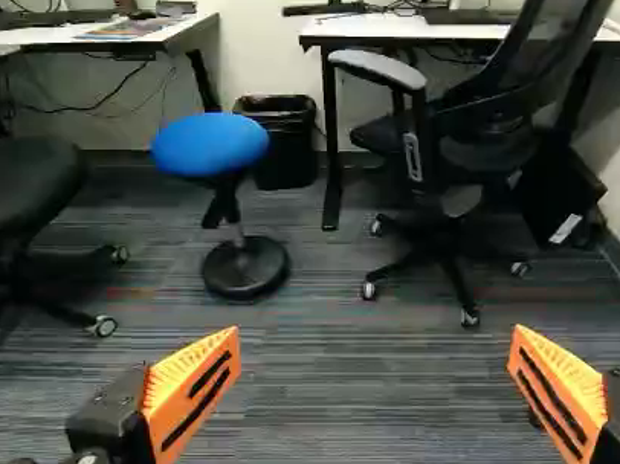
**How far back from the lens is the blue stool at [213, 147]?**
That's 103.1 cm.

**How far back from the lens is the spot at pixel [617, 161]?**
That's 130.2 cm.

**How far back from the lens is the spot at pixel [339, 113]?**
That's 192.9 cm.

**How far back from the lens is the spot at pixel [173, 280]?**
That's 149.4 cm.

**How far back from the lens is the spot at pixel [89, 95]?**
That's 208.5 cm.

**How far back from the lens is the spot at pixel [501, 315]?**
That's 117.6 cm.

